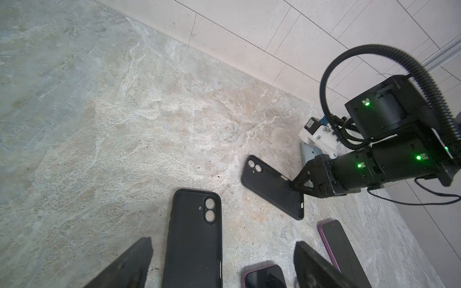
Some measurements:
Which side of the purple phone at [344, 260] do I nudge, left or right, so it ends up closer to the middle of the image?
right

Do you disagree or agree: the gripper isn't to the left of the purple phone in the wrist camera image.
disagree

